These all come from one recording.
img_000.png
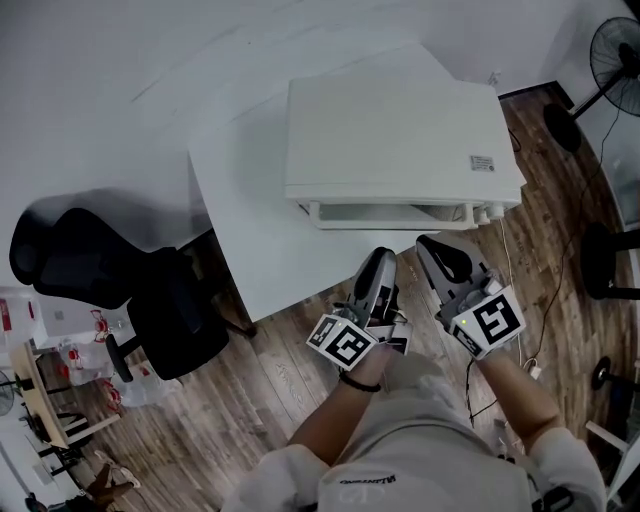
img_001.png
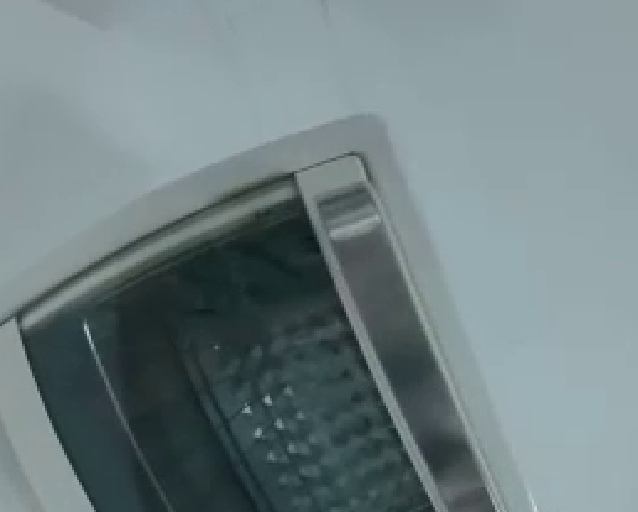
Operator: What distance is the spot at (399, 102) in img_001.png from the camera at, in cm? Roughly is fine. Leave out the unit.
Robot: 59
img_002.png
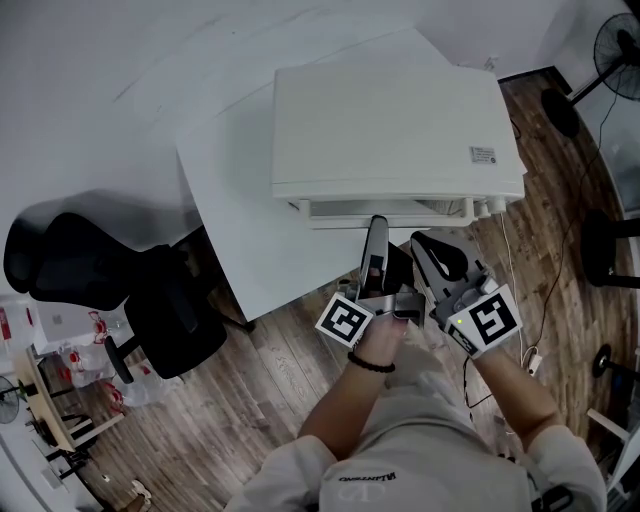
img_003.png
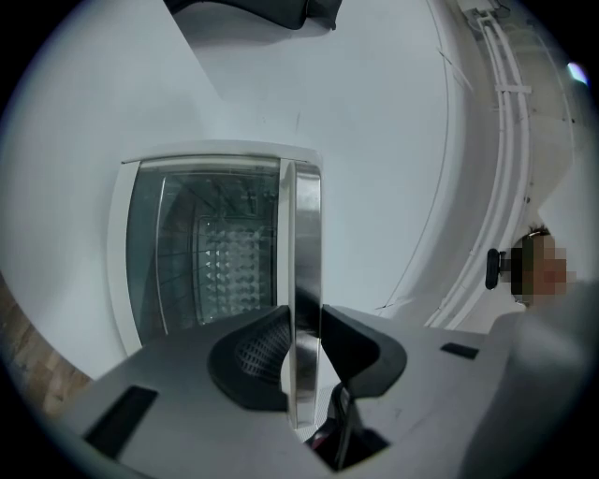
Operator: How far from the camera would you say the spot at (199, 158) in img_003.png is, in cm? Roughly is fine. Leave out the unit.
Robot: 13
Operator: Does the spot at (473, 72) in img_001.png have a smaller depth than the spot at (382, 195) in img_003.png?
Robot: Yes.
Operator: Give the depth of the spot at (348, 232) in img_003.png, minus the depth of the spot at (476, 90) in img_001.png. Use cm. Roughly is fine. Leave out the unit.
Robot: 16
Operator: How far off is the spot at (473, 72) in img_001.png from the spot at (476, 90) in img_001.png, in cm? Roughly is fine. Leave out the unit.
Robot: 3
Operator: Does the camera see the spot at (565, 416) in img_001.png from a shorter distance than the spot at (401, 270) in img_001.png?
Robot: No.
